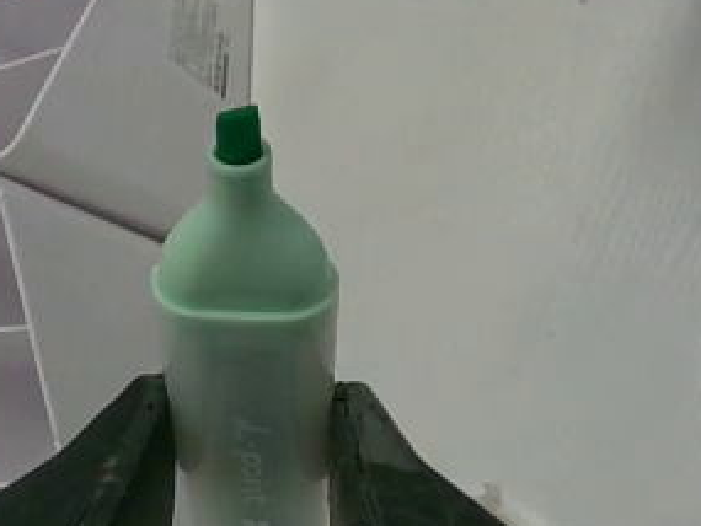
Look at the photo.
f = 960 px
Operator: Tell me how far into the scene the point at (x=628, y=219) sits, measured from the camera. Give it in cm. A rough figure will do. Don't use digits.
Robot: thirty-three centimetres
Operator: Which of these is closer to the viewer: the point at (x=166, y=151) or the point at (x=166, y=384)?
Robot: the point at (x=166, y=384)
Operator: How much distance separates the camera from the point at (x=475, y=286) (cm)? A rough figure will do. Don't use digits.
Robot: thirty-five centimetres
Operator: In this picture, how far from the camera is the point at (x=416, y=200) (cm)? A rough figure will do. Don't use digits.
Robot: thirty-seven centimetres
